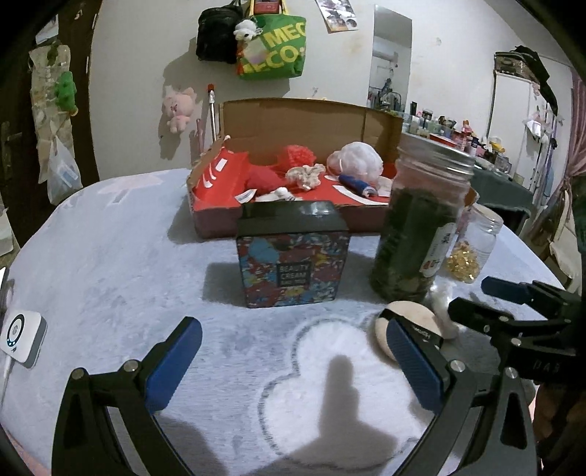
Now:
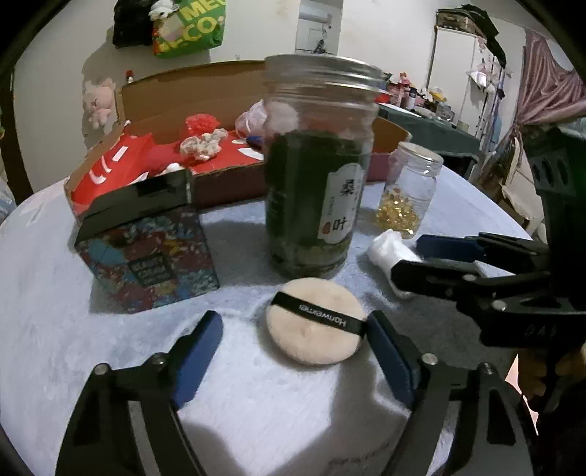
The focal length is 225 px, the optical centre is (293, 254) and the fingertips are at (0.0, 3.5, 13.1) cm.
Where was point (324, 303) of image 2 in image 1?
[416, 320]
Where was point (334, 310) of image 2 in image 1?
[423, 327]
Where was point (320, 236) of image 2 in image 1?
[421, 270]
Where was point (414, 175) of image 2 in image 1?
[480, 232]
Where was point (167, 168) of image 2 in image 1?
[277, 190]
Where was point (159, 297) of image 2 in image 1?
[284, 298]
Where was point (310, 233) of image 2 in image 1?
[415, 267]
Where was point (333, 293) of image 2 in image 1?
[422, 314]
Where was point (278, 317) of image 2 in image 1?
[385, 327]
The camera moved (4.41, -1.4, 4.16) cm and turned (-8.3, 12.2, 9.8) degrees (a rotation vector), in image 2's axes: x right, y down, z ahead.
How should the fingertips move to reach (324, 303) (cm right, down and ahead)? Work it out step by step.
Match in image 1: (416, 320)
Lens distortion: too large to triangulate
Depth by eye ≈ 11.8 cm
Right of the camera = (x - centre x) * depth / focal length = (324 - 293) * 11.8 / 225 = 1.6 cm
Down from the camera = (y - centre y) * depth / focal length = (303 - 254) * 11.8 / 225 = 2.6 cm
Offset = (right, down, depth) - fingertips = (1.6, 2.6, 11.8) - (0.0, 3.5, 13.1) = (1.6, -0.9, -1.3) cm
Would the fingertips close on that exact spot? maybe
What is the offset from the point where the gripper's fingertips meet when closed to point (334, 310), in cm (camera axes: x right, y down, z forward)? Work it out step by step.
Match in image 1: (423, 327)
Lens distortion: too large to triangulate
Depth by eye ≈ 11.4 cm
Right of the camera ≈ 2.1 cm
Down from the camera ≈ 3.0 cm
Offset = (right, down, depth) - fingertips = (2.1, 3.0, 11.4) - (0.0, 3.5, 13.1) = (2.1, -0.5, -1.7) cm
Would the fingertips close on that exact spot? maybe
